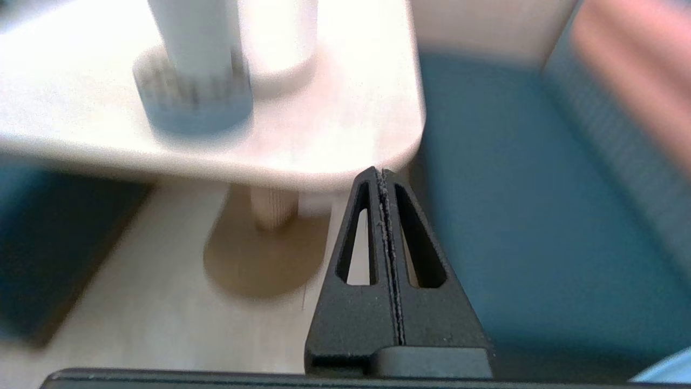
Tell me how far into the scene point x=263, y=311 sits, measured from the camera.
From where the picture was taken, point x=263, y=311 is about 100.4 cm away.
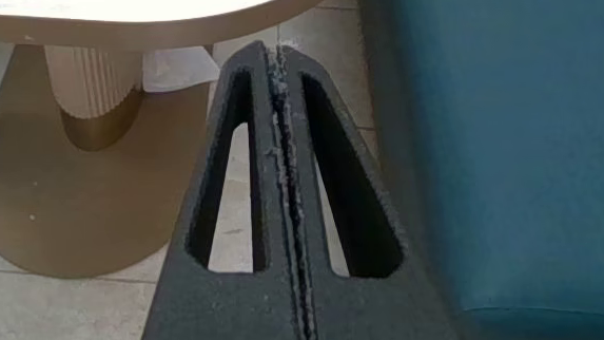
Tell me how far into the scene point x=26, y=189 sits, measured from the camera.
From where the picture was taken, point x=26, y=189 is about 109.6 cm away.
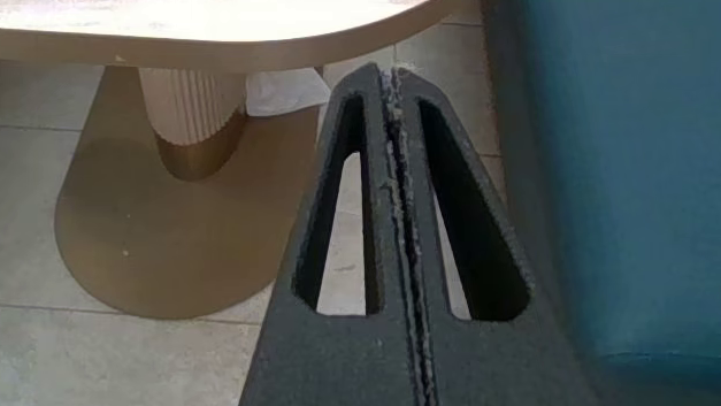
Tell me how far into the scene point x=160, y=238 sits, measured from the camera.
From where the picture was taken, point x=160, y=238 is about 111.3 cm away.
